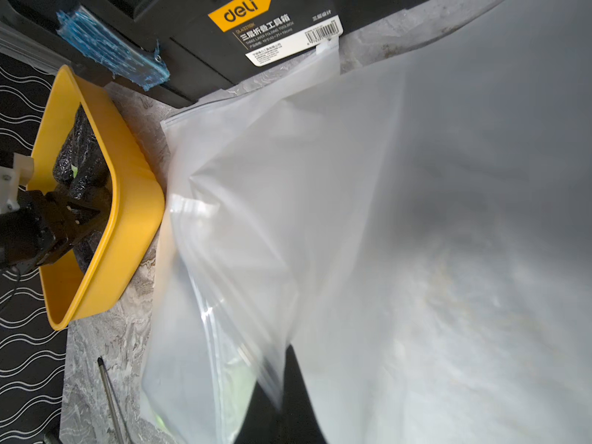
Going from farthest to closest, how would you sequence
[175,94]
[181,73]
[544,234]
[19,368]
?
[19,368] > [175,94] > [181,73] > [544,234]

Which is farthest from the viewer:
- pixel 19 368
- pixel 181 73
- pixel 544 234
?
pixel 19 368

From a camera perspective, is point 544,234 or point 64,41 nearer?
point 544,234

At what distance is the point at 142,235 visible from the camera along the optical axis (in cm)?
30.2

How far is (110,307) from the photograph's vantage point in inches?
14.04

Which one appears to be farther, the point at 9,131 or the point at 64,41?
the point at 9,131

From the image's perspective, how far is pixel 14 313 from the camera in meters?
0.446

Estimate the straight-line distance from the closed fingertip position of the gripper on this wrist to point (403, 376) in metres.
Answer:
0.113

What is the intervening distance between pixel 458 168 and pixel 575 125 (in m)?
0.054

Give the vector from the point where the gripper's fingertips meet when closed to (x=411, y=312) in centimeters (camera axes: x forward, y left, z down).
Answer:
(7.4, -8.1, 0.6)

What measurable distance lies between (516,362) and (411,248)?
7.6cm

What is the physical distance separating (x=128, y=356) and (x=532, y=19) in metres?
0.516

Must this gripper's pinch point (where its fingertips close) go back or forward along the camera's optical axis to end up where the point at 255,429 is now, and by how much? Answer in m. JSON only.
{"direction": "back", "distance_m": 0.036}

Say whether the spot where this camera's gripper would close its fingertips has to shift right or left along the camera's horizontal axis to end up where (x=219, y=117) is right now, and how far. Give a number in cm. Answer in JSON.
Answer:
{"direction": "left", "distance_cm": 8.2}

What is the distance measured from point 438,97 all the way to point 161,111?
0.348 m

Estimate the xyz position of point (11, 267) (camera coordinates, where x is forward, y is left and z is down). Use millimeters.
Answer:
(286, 350, 52)

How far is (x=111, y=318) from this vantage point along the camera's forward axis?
378 millimetres

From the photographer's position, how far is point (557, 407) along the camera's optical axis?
0.137 m

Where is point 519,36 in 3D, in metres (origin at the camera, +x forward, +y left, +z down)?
(0.154, -0.133, -0.104)

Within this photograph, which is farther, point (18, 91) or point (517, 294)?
point (18, 91)

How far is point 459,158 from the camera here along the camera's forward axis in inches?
6.50

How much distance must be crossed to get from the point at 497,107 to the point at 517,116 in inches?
0.46

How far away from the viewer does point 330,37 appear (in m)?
0.207

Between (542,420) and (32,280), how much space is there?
73.5cm

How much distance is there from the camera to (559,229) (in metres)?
0.141

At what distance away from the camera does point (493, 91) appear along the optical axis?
159mm

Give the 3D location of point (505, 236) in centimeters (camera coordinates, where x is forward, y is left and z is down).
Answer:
(15.2, -12.2, 0.8)
